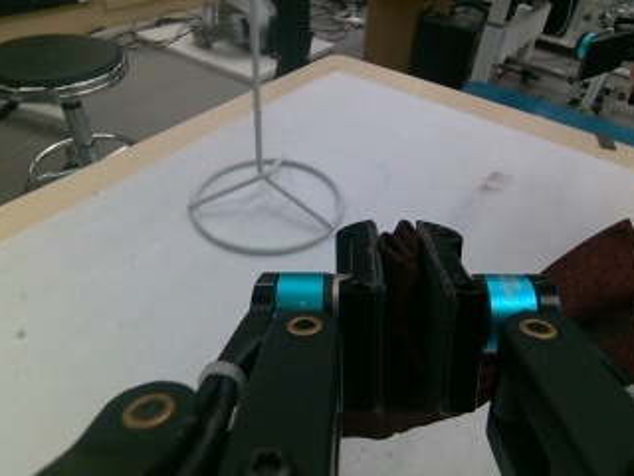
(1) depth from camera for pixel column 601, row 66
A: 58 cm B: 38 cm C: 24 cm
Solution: C
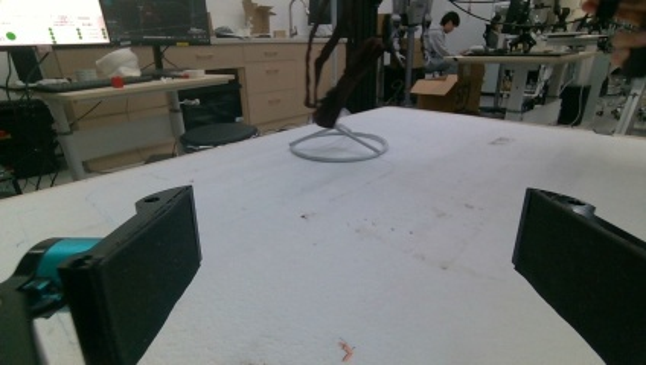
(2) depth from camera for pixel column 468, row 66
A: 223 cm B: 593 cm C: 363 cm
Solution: A
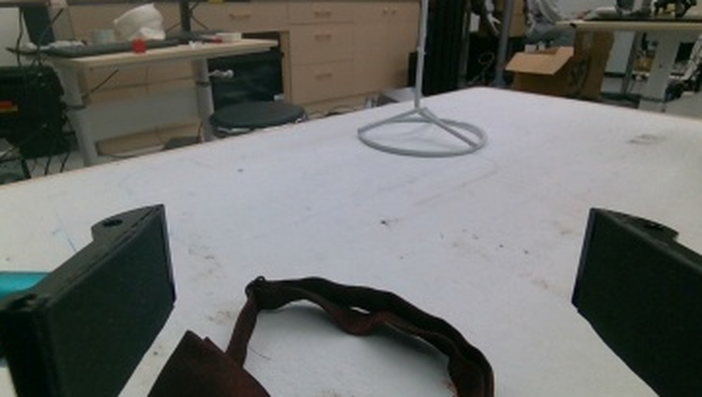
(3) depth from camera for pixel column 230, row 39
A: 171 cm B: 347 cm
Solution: A
